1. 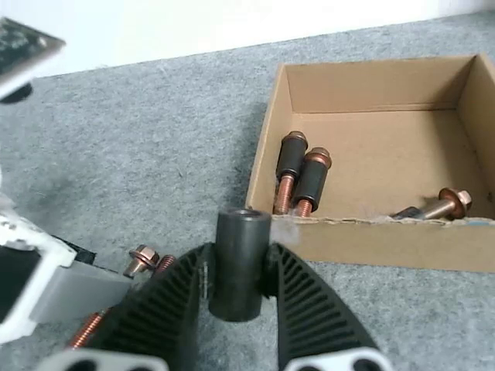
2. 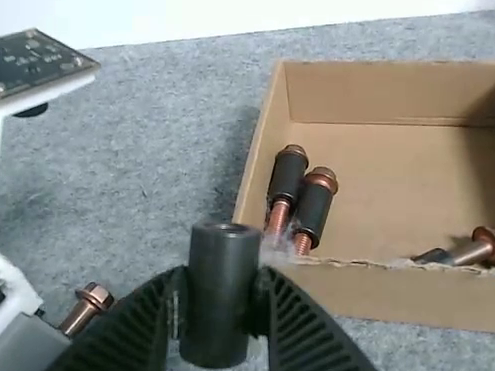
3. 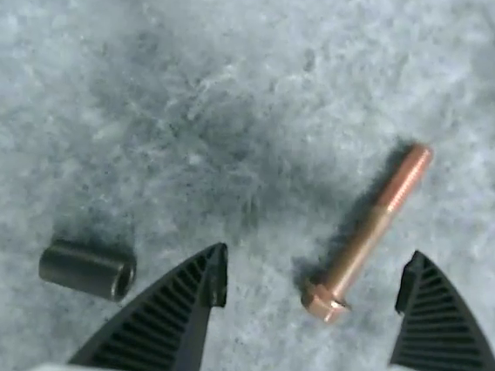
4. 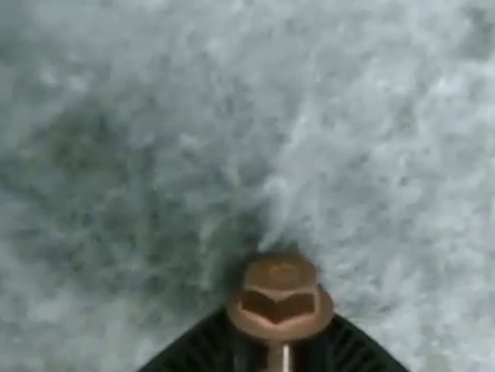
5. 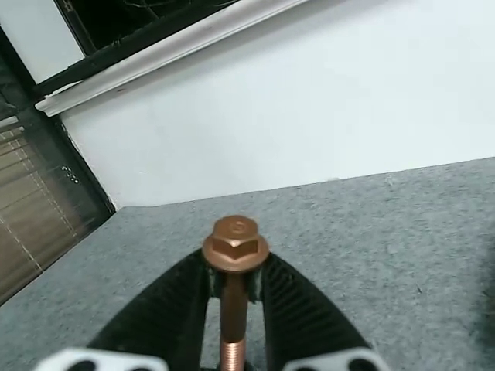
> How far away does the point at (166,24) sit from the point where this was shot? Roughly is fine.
Maybe 48cm.
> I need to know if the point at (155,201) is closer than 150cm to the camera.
yes
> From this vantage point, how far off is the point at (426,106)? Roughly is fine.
42cm.
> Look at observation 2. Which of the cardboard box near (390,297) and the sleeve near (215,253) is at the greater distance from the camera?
The cardboard box is more distant.
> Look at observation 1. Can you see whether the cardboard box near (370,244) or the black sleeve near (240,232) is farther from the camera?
The cardboard box is deeper.
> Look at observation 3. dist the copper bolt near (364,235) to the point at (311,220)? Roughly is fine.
My estimate is 2cm.
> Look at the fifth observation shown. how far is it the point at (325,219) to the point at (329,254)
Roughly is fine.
Somewhere around 7cm.
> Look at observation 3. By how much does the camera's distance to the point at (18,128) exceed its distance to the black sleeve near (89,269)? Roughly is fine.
The gap is 2cm.
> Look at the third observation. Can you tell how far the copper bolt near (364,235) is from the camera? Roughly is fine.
About 14cm from the camera.
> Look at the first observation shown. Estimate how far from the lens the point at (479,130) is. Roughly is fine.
The camera is 25cm from the point at (479,130).
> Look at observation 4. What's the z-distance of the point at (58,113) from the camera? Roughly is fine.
That's 10cm.
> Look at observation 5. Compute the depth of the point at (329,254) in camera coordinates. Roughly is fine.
37cm.
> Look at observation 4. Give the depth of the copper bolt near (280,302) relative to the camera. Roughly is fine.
Close to 10cm.
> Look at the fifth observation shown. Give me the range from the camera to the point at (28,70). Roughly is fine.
Estimated at 68cm.
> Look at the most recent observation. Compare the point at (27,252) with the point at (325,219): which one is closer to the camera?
The nearer one is the point at (325,219).
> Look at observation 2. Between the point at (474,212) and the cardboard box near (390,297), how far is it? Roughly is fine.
I'd say 9cm.
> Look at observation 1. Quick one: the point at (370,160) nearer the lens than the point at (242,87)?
yes
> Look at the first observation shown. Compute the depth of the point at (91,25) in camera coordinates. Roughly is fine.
Approximately 41cm.
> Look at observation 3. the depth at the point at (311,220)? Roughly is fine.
15cm, roughly.
